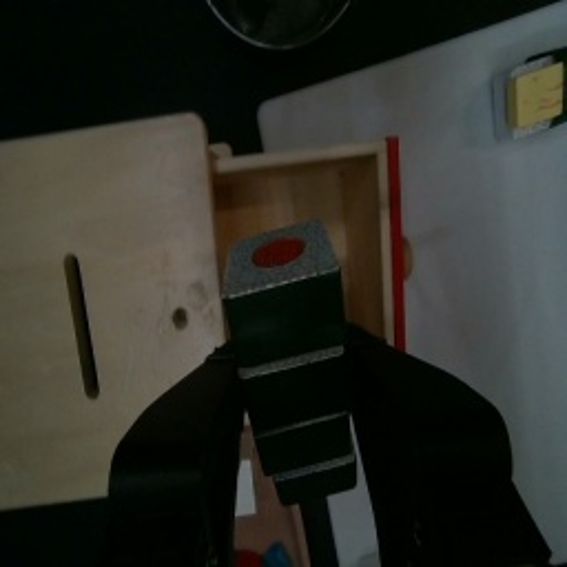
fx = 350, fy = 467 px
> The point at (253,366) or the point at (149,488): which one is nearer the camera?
The point at (149,488)
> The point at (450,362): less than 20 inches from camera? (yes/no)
Yes
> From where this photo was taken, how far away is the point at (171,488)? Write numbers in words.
Three inches
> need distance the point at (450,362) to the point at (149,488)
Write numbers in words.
Eleven inches
